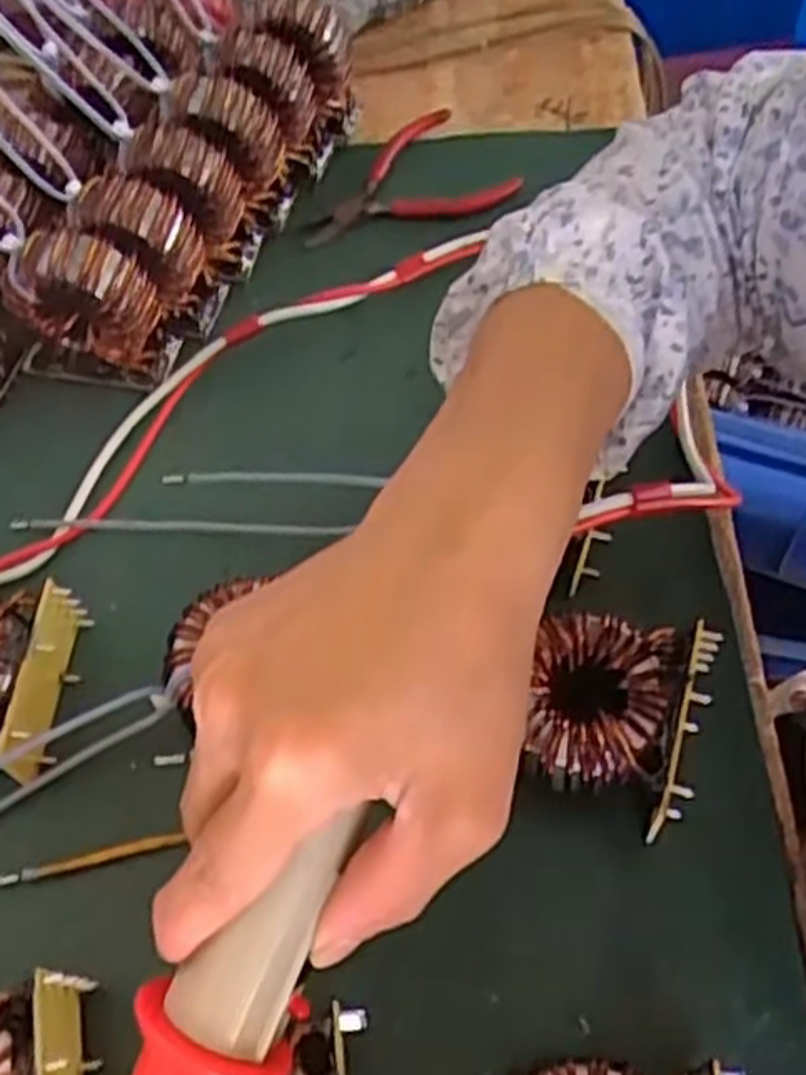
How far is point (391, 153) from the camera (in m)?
0.555
